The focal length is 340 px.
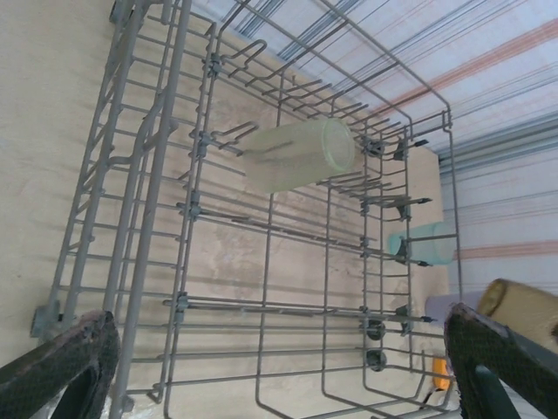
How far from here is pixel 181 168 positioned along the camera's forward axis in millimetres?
416

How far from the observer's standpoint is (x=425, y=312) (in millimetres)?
703

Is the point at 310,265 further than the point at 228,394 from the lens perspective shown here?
Yes

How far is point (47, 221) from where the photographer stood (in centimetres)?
32.0

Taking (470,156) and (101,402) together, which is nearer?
(101,402)

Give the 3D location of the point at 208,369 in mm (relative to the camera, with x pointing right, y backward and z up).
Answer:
(-77, -389, -187)

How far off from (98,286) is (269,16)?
445mm

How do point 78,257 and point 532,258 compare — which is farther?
point 532,258

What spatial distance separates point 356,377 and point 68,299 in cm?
47.2

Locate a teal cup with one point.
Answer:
[425, 244]

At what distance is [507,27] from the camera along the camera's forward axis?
51.4 cm

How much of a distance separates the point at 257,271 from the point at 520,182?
68.5cm

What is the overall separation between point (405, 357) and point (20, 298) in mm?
604

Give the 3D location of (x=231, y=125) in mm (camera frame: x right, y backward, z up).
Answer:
(-62, -477, 115)

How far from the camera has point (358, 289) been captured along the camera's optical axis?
0.583 m

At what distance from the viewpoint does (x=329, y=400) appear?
0.486m

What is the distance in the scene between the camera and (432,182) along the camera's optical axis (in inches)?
32.97

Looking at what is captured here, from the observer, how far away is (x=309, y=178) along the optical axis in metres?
0.387
